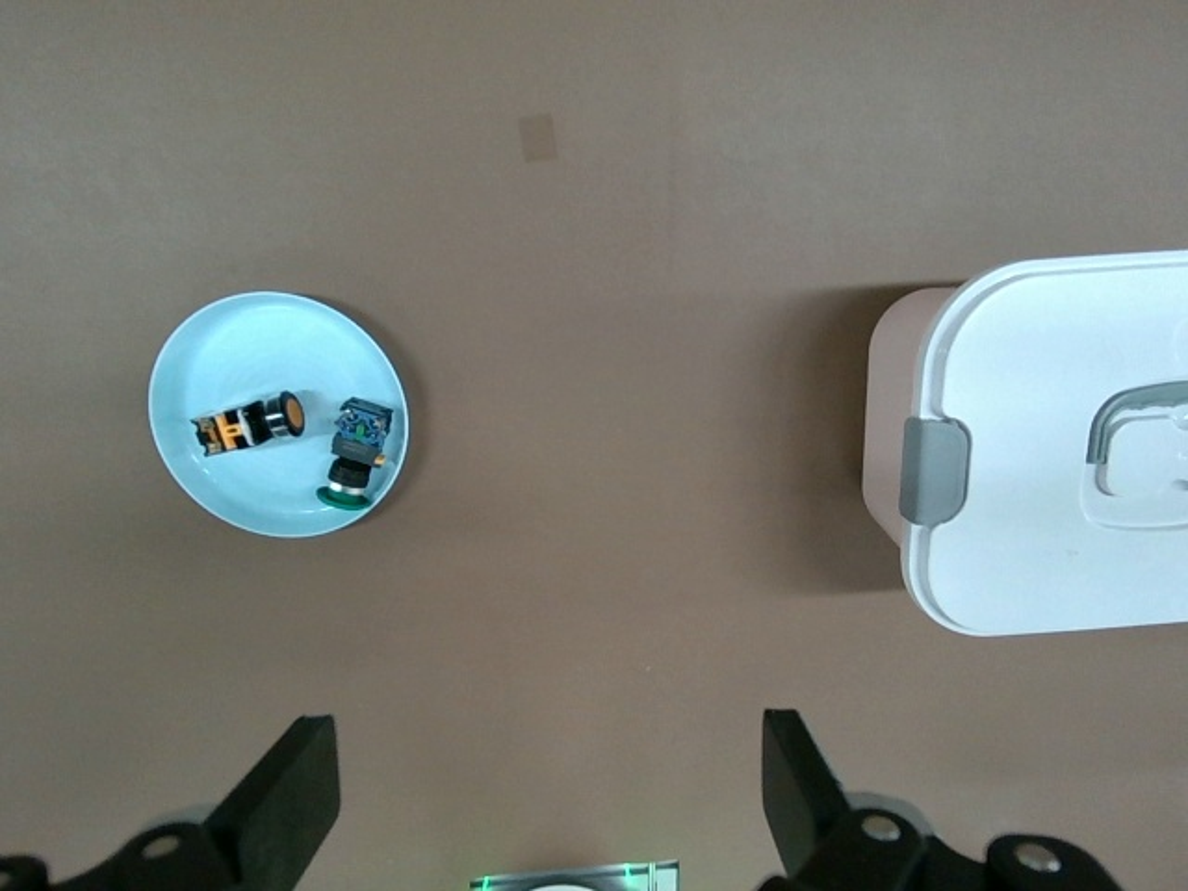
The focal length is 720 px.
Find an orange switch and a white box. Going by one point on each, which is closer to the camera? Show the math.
Orange switch: at (253, 426), depth ≈ 51.0 cm
White box: at (1058, 464), depth ≈ 42.4 cm
Compare the depths: 42.4 < 51.0
Answer: white box
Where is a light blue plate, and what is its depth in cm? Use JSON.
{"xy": [260, 344], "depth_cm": 52.4}
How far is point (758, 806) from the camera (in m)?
0.671
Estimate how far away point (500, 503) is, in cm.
57.2
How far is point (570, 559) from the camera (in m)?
0.590
